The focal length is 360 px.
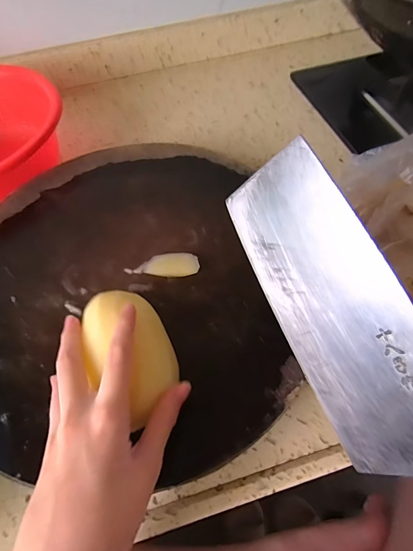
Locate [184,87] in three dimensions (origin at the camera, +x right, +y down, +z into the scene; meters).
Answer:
(-0.034, -0.286, 0.540)

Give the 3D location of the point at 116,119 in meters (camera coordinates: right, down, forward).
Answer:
(-0.129, -0.223, 0.508)

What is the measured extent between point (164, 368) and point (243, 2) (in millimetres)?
556

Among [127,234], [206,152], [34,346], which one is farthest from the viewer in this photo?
[206,152]

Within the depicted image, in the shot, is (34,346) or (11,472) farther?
(34,346)

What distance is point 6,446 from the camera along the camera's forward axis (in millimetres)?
241

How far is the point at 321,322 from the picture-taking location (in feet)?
0.761

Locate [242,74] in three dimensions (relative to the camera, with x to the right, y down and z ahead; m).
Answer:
(0.056, -0.314, 0.554)

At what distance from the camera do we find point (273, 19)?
560mm

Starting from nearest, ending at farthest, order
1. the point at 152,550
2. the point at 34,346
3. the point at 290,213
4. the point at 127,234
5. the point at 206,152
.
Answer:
the point at 290,213
the point at 34,346
the point at 127,234
the point at 206,152
the point at 152,550

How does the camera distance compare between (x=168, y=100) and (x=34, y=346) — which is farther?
(x=168, y=100)

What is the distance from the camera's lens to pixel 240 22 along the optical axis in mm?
549

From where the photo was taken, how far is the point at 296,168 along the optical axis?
0.694 feet

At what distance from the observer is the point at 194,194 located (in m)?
0.360

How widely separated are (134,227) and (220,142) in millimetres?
201

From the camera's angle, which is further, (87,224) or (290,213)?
(87,224)

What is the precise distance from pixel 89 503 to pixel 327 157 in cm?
43.0

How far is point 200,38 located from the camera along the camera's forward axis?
1.808 ft

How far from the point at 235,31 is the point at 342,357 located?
21.52 inches

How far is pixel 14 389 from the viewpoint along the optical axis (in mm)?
260

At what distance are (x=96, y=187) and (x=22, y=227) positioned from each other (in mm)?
83

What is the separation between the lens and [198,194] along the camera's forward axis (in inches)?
14.17

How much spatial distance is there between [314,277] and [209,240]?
0.125 meters
